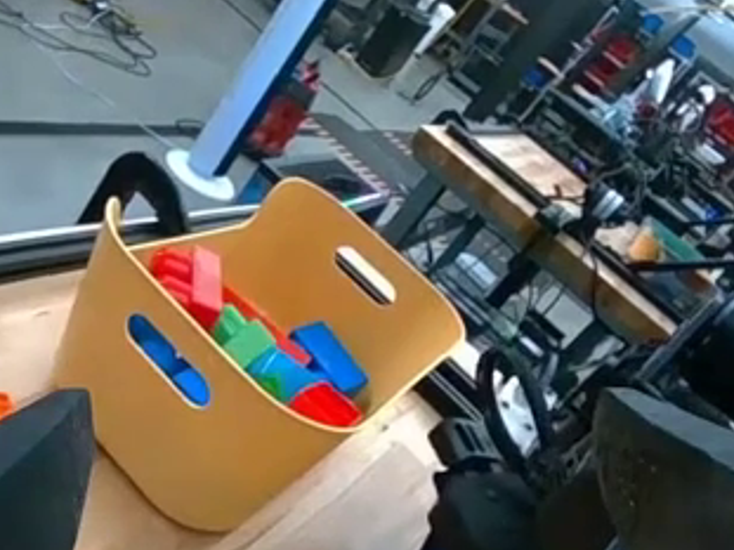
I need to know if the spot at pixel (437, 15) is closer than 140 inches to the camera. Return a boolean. False
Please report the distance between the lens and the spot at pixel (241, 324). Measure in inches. 17.6
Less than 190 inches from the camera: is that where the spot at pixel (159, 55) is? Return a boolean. True
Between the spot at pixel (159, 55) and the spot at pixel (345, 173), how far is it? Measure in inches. 77.8
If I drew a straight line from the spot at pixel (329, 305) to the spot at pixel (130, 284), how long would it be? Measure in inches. 10.5
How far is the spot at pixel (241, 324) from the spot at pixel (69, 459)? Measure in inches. 14.1
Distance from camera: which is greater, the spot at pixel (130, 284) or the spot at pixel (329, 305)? spot at pixel (329, 305)
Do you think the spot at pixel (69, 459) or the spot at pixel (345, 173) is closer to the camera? spot at pixel (69, 459)
